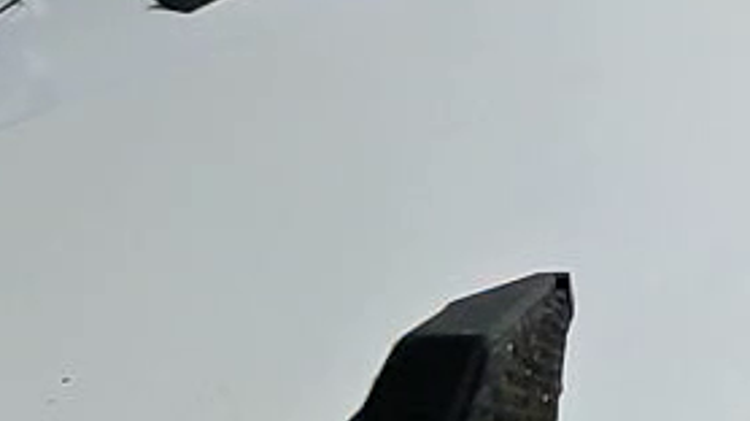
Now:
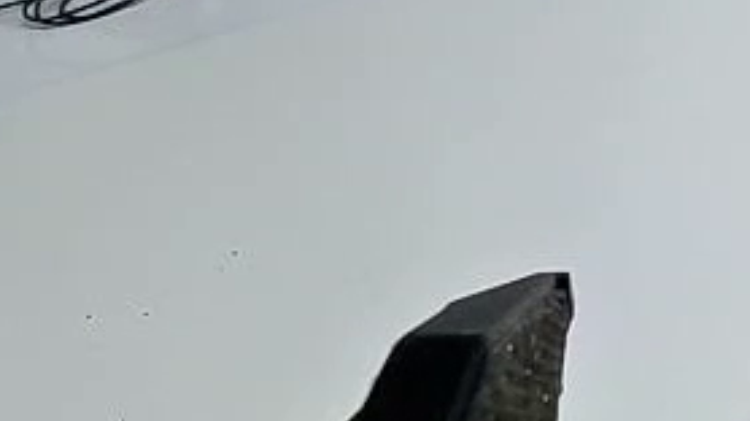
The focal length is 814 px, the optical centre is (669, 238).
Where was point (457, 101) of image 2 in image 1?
[316, 171]
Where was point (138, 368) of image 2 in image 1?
out of view
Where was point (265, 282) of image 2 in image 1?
[105, 410]
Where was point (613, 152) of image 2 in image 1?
[491, 216]
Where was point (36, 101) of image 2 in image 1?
out of view
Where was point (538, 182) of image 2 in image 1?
[411, 258]
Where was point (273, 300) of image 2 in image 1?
out of view
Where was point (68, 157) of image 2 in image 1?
out of view
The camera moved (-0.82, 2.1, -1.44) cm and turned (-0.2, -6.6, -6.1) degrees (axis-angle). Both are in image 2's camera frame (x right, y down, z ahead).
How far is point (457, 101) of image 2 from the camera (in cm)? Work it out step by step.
In image 1: (316, 171)
Lens distortion: small
Corrected for the turn = (316, 171) rotated by (0.2, 6.6, 6.1) degrees = (431, 140)
Disparity in y = 140 - 101 = 39 px
Pixels from centre = 140 - 238 = -98 px
Depth = (focal length * move down - pixels from centre * move ahead) / disparity = (814 * 2.1 - (-98) * (-1.44)) / 39 = (1709.4 - 141.12) / 39 = 1568.28 / 39 = 40.2 cm
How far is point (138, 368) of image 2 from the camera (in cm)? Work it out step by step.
In image 1: out of view, so can't triangulate
Depth: about 27.5 cm
